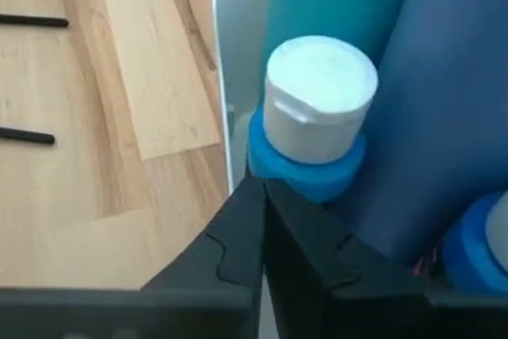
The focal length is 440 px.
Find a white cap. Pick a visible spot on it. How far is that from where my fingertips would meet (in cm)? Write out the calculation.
Where the fingertips would meet: at (268, 216), depth ≈ 10.9 cm
White cap: at (320, 73), depth ≈ 10.8 cm
Forward = object depth - fingertip depth = 10.8 - 10.9 = -0.1 cm
Right of the fingertips ≈ 1.3 cm
Down from the fingertips ≈ -3.5 cm
Distance = √(forward² + right² + down²) = √((-0.1)² + 1.3² + (-3.5)²) = 3.7 cm
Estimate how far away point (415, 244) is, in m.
0.138
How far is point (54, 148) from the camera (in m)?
0.218
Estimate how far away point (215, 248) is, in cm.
6.8
